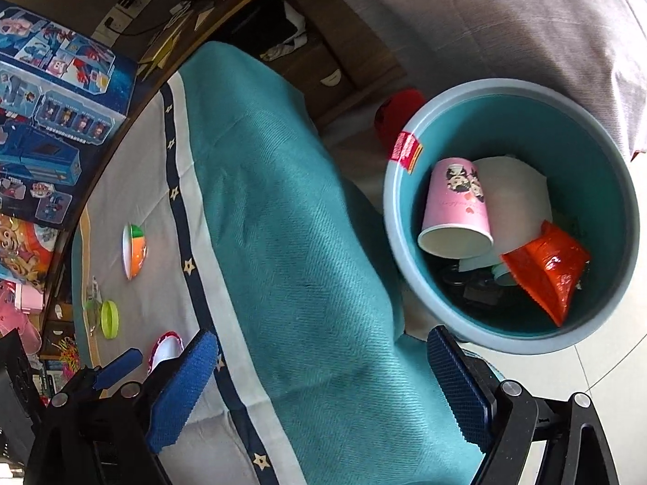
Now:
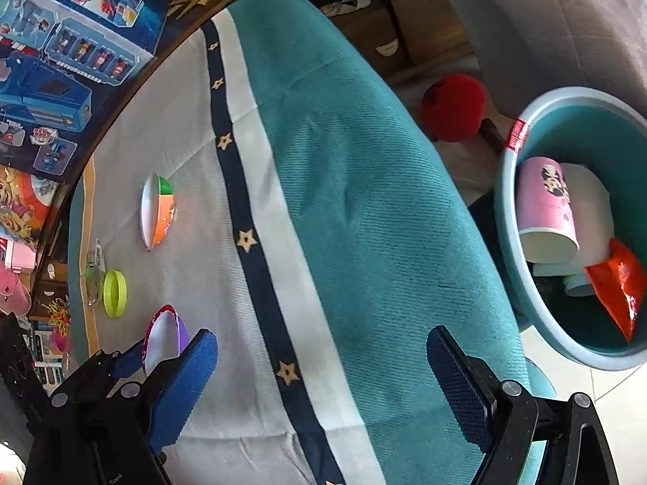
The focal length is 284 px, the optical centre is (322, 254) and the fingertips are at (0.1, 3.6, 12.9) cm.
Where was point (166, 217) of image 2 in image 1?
[139, 254]
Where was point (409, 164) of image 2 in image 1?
[282, 196]
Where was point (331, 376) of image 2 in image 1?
[244, 362]
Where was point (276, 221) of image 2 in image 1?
[205, 251]
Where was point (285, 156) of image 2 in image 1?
[209, 201]
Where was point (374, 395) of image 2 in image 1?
[272, 375]
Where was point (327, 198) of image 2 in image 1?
[233, 230]
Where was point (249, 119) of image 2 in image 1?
[189, 174]
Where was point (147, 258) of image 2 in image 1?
[130, 289]
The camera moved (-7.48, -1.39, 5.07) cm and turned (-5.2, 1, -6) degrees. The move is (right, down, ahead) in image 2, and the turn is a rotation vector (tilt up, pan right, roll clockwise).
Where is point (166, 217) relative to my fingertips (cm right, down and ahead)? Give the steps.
Same point in image 1: (139, 254)
Lens distortion: too large to triangulate
Depth ≈ 21.5 cm
Right of the camera ≈ -13.4 cm
Down from the camera ≈ -3.2 cm
Offset = (right, down, depth) - fingertips = (-13.4, -3.2, 21.5) - (0.1, 3.6, 12.9) = (-13.5, -6.8, 8.6) cm
Between the fingers? no
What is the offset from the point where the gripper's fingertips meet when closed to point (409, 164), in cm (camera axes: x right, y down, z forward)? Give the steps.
Same point in image 1: (282, 196)
Lens distortion: small
Corrected for the turn = (282, 196) rotated by (5.2, -1, 6) degrees = (284, 164)
Parallax in x = 284 - 409 = -125 px
Pixels from centre = 284 - 322 = -38 px
Depth = (focal length × move right - pixels from centre × move ahead) / parallax = (284 × (-7.48) - (-38) × 5.07) / (-125) = (-2124.32 - (-192.66)) / (-125) = -1931.66 / (-125) = 15.5 cm
Right of the camera ≈ 5.1 cm
Down from the camera ≈ -5.3 cm
Offset = (right, down, depth) - fingertips = (5.1, -5.3, 15.5) - (0.1, 3.6, 12.9) = (5.0, -8.9, 2.6) cm
Between the fingers? no
